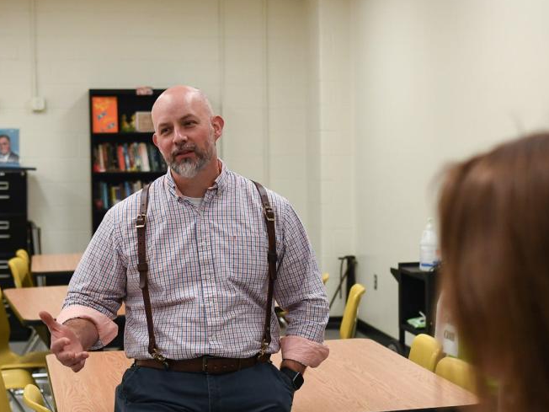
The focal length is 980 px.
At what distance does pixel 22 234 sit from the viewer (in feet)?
28.2

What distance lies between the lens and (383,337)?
26.5ft

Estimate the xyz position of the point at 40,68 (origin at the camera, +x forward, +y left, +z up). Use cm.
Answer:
(908, 214, 126)

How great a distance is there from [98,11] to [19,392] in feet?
15.1

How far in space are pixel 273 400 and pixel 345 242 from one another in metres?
6.40

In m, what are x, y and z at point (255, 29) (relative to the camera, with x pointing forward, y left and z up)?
(9.37, 0.18, 1.68)

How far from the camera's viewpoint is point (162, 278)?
105 inches

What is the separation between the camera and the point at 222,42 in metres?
9.35

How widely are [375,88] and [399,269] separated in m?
2.14

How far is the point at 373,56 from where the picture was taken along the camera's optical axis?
27.0 feet

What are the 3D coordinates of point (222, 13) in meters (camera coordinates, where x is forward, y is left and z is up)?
(9.33, 0.49, 1.82)

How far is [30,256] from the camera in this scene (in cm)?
877

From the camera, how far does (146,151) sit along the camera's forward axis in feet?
29.3

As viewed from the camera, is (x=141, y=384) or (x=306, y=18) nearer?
(x=141, y=384)

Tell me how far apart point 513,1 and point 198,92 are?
335 centimetres

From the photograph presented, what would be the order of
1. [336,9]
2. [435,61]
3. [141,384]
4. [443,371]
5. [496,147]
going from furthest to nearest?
[336,9] → [435,61] → [443,371] → [141,384] → [496,147]

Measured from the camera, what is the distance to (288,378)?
2718 millimetres

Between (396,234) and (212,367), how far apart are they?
525cm

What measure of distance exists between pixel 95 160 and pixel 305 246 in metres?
6.30

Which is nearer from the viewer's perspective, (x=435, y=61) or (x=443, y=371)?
(x=443, y=371)

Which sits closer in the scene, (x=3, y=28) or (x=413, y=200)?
(x=413, y=200)

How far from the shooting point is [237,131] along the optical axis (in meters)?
9.44

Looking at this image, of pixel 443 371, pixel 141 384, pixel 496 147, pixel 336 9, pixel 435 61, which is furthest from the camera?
pixel 336 9
